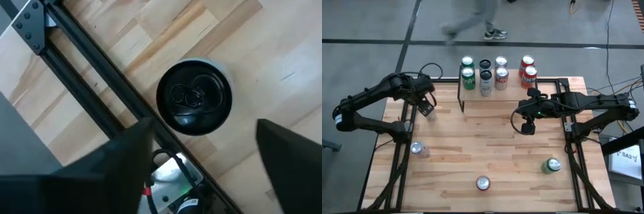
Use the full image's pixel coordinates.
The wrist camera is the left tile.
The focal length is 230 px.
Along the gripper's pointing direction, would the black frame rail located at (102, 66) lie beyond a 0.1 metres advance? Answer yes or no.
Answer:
Yes
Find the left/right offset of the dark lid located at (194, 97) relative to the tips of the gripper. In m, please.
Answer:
Maybe 0.003 metres to the left.
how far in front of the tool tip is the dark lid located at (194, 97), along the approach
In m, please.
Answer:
Roughly 0.055 metres ahead of the tips.
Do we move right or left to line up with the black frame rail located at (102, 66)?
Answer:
Left, judging by the image.
